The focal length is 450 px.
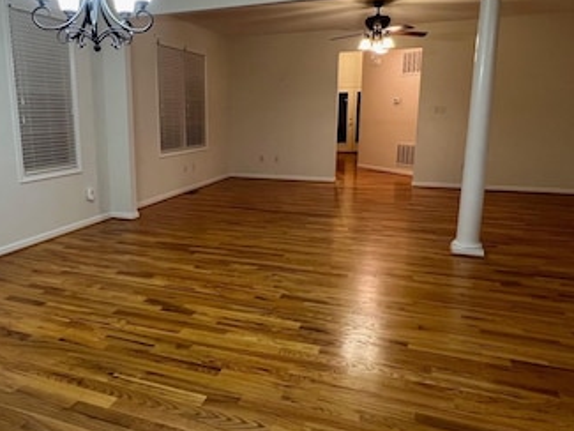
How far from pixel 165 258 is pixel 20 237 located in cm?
151

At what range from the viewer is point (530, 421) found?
211cm

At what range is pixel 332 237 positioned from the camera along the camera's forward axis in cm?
481

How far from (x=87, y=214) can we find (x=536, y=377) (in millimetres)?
4416

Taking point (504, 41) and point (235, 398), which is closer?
point (235, 398)

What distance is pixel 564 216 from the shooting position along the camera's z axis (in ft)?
20.1

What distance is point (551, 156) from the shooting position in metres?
7.69

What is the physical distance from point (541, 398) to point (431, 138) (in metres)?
6.31

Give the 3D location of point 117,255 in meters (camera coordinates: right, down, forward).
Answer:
(-1.60, 0.36, 3.96)

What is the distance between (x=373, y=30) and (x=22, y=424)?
225 inches

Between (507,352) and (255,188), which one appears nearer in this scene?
(507,352)

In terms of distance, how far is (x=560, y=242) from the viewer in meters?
4.92

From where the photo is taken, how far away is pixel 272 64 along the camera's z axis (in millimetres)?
8337

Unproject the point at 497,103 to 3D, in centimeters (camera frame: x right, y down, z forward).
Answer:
(326, -182, 776)

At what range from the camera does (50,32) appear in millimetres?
4148

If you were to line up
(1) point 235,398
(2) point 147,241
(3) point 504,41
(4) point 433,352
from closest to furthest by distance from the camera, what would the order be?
(1) point 235,398 < (4) point 433,352 < (2) point 147,241 < (3) point 504,41

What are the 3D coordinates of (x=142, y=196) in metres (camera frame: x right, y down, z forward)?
(-2.05, -0.26, 5.95)

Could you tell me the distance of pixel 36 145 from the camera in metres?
4.13

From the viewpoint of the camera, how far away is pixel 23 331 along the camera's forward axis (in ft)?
8.26

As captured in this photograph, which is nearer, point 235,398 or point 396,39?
point 235,398

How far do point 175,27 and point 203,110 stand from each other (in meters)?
1.58

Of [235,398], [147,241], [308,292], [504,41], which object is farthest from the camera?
[504,41]

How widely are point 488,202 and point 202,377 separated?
5768 millimetres
